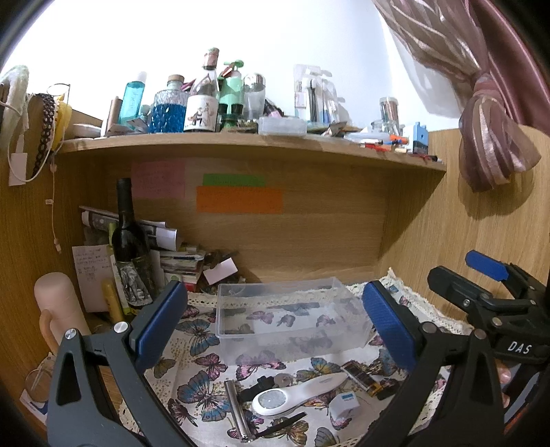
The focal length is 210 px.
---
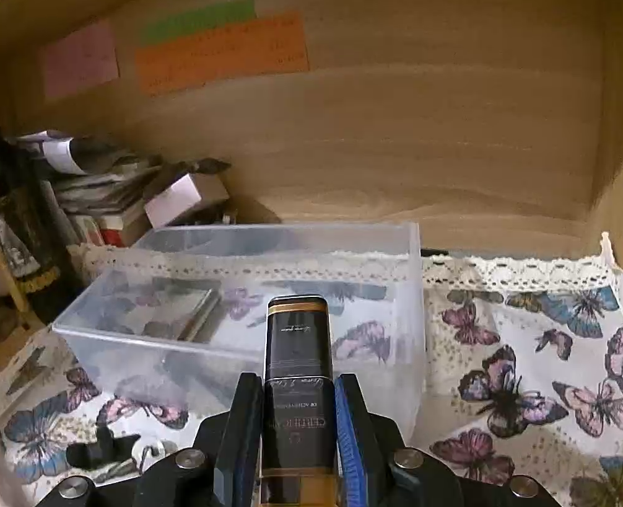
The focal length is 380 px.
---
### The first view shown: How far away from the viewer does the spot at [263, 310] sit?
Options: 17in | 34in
17in

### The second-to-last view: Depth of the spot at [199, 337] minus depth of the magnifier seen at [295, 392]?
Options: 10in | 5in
5in

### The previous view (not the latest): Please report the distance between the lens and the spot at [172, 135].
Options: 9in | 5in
9in

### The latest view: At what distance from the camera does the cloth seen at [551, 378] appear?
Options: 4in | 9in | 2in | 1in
9in

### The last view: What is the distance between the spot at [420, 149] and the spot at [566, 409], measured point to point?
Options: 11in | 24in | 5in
11in

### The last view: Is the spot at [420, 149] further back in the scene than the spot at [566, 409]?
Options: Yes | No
Yes

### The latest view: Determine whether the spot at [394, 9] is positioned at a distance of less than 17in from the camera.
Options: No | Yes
Yes

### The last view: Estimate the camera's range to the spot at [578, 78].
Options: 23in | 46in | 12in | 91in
12in

